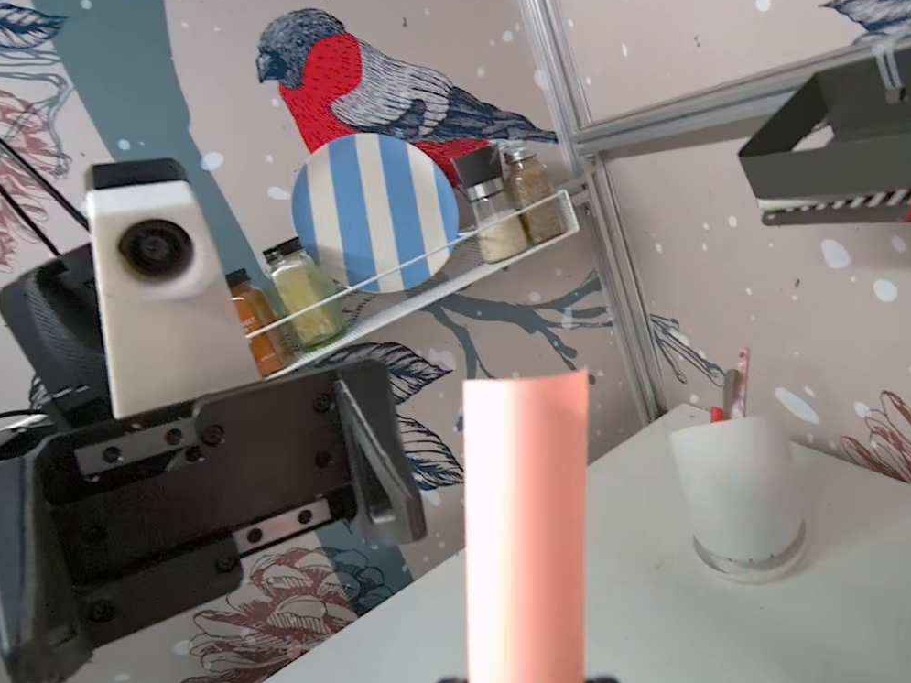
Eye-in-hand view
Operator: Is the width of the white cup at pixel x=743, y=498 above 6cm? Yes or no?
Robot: yes
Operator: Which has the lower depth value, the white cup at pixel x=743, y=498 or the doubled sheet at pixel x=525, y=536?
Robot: the doubled sheet
